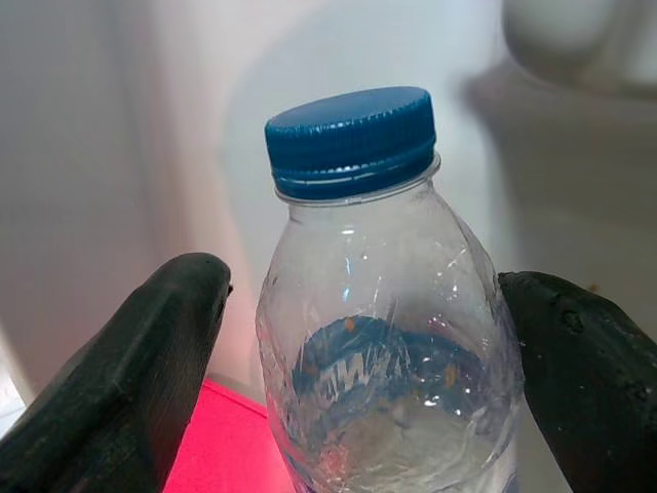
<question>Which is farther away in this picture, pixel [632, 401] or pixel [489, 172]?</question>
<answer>Pixel [489, 172]</answer>
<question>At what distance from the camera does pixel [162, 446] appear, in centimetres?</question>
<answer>6.8 cm</answer>
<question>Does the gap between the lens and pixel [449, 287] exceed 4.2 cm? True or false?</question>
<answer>True</answer>
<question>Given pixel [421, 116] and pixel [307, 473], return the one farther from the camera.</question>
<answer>Pixel [307, 473]</answer>
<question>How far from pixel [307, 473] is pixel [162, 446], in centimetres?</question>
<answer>3.5 cm</answer>
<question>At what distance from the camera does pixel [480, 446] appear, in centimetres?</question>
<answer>7.8 cm</answer>
